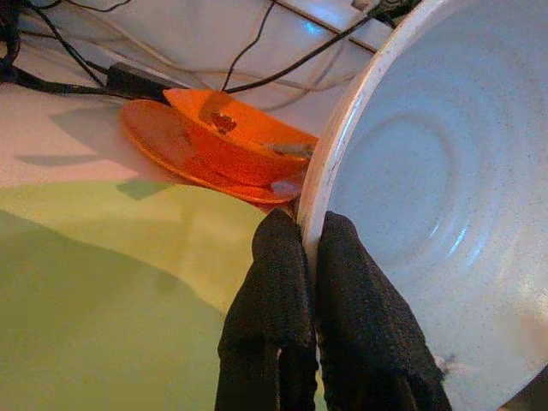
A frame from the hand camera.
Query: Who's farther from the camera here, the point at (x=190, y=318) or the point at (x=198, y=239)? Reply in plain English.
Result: Farther: the point at (x=198, y=239)
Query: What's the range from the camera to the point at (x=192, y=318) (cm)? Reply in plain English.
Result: It's roughly 18.6 cm from the lens.
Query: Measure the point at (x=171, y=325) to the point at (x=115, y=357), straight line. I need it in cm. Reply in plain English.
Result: roughly 3.1 cm
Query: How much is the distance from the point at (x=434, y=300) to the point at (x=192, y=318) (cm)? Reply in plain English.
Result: Roughly 12.4 cm.
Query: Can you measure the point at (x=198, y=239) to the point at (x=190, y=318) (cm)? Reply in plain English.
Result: roughly 7.1 cm
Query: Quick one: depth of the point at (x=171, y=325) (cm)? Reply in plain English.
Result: Roughly 17.6 cm from the viewpoint.
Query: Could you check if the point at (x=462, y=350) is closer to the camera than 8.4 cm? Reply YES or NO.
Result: NO
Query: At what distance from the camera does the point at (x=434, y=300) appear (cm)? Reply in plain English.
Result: Estimated at 16.9 cm.
